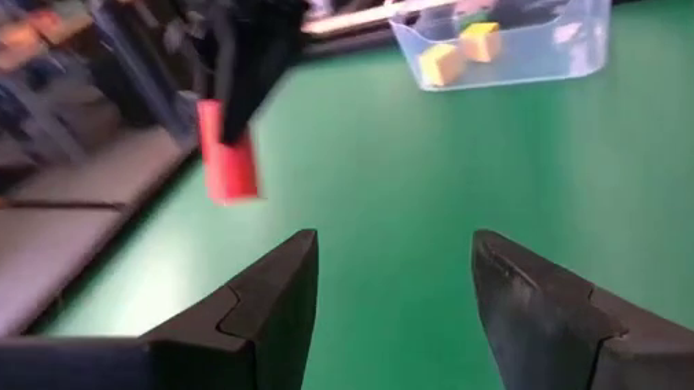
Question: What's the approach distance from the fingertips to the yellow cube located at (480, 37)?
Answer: 0.323 meters more.

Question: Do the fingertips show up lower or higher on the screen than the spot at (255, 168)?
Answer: In the photo, the fingertips appear lower than the spot at (255, 168).

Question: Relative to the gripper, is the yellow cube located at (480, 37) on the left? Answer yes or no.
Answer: No

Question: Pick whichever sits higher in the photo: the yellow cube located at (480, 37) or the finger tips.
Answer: In the photo, the yellow cube located at (480, 37) appears higher than the finger tips.

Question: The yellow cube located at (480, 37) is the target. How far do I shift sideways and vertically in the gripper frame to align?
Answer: The gripper should go 0.098 meters right and 0.034 meters up.

